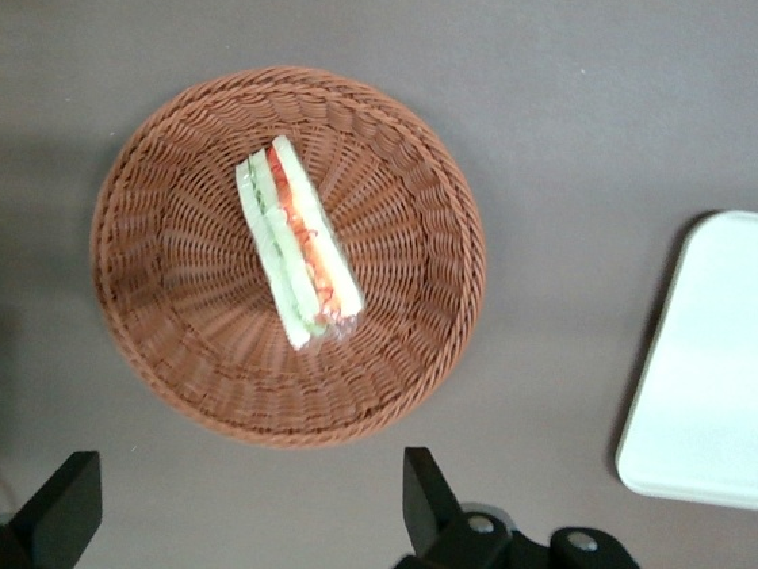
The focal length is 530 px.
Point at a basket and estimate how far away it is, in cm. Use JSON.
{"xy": [164, 312], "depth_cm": 43.9}
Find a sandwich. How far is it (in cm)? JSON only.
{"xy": [295, 245], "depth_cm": 34.2}
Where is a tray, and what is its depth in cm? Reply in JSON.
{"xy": [704, 367], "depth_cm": 45.5}
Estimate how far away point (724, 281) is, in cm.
43.4
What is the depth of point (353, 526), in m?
0.512
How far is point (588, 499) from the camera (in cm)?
49.7
